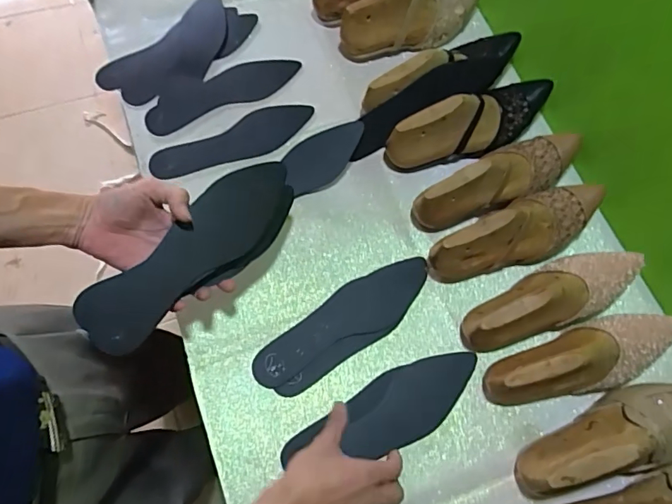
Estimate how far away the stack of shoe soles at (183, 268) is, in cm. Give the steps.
Edges: (89, 339), (286, 176)
True span ≈ 28.8 cm
Span in the image = √((286 − 89)² + (339 − 176)²) = 256 px
Focal length ≈ 480 px
Distance from the camera = focal length × true span / span in the image = 480 × 28.8 / 256 = 54.0 cm
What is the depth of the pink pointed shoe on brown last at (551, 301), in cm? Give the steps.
Edges: (460, 330), (644, 262)
True span ≈ 24.3 cm
Span in the image = √((644 − 460)² + (330 − 262)²) = 196 px
Distance from the camera = focal length × true span / span in the image = 480 × 24.3 / 196 = 59.5 cm
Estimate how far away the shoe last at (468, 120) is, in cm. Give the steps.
Edges: (386, 142), (541, 108)
True span ≈ 22.5 cm
Span in the image = √((541 − 386)² + (142 − 108)²) = 159 px
Distance from the camera = focal length × true span / span in the image = 480 × 22.5 / 159 = 67.9 cm
